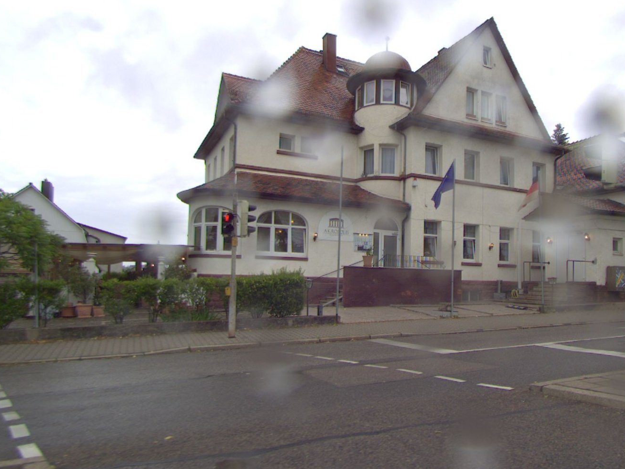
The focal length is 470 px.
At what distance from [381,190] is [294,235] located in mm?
4819

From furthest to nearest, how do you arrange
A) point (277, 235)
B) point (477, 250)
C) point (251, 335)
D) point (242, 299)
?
point (477, 250) > point (277, 235) > point (242, 299) > point (251, 335)

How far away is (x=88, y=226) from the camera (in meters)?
44.6

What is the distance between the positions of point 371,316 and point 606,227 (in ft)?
40.1

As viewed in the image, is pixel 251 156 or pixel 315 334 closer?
pixel 315 334

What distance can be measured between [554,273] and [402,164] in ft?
28.2

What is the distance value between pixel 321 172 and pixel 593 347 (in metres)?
15.4

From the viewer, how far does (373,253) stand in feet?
69.5

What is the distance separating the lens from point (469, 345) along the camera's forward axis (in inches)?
363

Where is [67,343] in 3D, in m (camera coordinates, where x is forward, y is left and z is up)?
(10.49, 5.26, -2.28)

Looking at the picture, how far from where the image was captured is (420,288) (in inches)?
758

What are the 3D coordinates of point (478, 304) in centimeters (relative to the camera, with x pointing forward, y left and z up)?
(1764, -644, -262)

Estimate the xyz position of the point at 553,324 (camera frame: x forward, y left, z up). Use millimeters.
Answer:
(13175, -7097, -2537)

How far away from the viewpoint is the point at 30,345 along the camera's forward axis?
34.0 ft

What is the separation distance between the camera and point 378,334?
11804 millimetres

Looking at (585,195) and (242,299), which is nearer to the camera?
(242,299)

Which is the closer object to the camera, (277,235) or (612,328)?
(612,328)

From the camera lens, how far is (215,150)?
25.4 metres

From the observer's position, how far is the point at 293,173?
21.7m

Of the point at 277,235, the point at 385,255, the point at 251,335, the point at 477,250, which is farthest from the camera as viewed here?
the point at 477,250

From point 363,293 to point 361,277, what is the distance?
59 cm

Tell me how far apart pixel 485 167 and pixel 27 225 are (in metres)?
19.3

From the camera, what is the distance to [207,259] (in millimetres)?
18688
